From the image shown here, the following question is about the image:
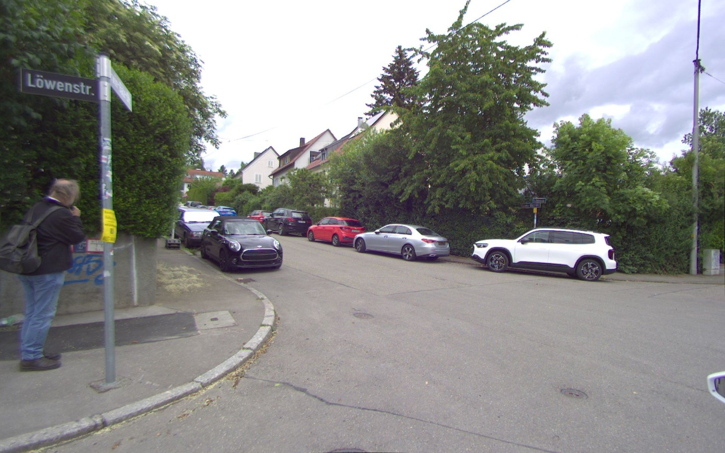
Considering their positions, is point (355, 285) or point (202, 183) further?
point (202, 183)

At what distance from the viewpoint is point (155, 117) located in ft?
19.1

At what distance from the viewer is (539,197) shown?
16.1 m

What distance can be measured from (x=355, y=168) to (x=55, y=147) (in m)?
20.4

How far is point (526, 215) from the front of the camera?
16.7 m

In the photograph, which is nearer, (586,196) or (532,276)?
(532,276)

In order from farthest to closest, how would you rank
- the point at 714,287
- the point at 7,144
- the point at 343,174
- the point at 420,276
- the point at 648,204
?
1. the point at 343,174
2. the point at 648,204
3. the point at 714,287
4. the point at 420,276
5. the point at 7,144

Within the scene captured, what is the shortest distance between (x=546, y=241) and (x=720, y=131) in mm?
46725

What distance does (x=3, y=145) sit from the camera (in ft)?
15.8

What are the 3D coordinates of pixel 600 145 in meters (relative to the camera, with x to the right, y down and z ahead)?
(9.30, -3.20, 14.72)

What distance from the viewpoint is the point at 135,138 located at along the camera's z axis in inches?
223

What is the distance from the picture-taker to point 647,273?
49.2ft

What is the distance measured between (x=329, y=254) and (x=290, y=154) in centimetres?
4130

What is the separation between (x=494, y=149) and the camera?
1708cm

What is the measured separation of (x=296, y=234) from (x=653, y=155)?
61.3 ft

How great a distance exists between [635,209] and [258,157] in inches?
2416

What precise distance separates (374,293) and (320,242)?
11798 millimetres

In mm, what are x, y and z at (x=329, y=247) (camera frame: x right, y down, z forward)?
(-1629, 813, 16966)

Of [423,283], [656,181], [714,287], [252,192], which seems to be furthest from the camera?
[252,192]

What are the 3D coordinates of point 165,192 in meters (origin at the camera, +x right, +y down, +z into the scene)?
(-3.29, -0.58, 6.15)

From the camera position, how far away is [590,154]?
15.0m

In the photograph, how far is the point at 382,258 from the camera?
48.1 feet

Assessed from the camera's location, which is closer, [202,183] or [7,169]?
[7,169]
